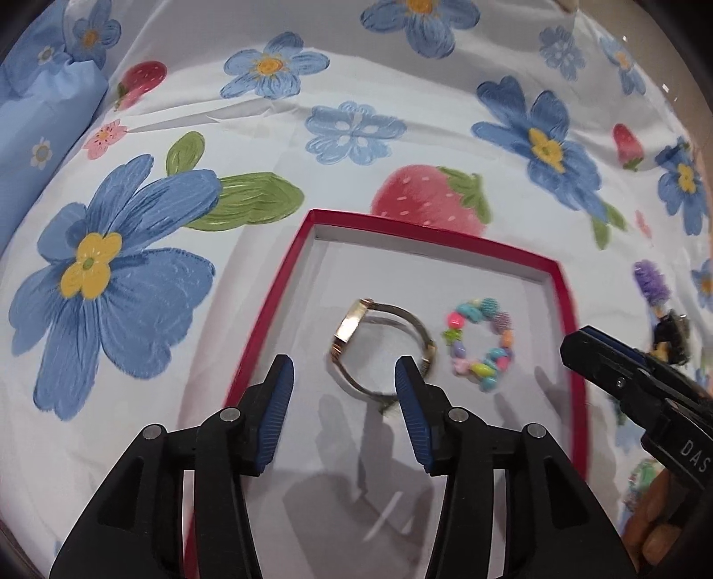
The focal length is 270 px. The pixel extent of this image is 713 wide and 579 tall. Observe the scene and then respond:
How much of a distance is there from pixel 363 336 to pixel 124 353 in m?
0.16

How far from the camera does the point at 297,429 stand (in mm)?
133

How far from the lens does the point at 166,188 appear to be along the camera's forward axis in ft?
0.70

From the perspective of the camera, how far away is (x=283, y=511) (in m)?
0.11

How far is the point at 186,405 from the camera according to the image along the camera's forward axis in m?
0.13

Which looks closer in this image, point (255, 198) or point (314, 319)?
point (314, 319)

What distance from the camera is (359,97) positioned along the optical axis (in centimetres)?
27.6

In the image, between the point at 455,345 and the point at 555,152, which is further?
the point at 555,152

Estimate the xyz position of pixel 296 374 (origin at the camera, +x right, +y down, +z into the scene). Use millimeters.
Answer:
(-27, 46, 151)

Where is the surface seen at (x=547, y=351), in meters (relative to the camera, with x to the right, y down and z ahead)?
(0.152, 0.044, 0.161)

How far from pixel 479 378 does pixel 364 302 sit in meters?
0.09

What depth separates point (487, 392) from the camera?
0.483 feet

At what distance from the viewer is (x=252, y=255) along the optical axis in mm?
192

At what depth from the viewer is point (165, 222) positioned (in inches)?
7.64

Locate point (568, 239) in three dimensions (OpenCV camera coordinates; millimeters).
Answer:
(241, -57, 217)

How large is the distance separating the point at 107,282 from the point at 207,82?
0.30m

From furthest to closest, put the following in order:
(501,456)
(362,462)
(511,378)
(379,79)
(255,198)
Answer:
(379,79) → (255,198) → (511,378) → (362,462) → (501,456)

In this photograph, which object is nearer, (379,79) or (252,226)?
(252,226)

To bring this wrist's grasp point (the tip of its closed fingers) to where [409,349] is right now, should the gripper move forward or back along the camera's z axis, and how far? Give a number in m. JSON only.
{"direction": "forward", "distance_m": 0.032}

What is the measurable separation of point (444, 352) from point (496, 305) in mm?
55

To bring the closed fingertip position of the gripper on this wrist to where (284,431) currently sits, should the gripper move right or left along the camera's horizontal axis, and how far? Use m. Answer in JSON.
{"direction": "left", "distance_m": 0.031}

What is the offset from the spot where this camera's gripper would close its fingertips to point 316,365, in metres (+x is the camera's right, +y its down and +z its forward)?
(-0.016, 0.007, 0.024)

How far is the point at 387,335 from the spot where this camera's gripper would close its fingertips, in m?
0.05

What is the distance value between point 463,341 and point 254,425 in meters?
0.14

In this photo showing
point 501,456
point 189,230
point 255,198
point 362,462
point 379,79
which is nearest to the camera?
point 501,456

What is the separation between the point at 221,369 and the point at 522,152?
0.42m

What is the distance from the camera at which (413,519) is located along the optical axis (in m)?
0.11
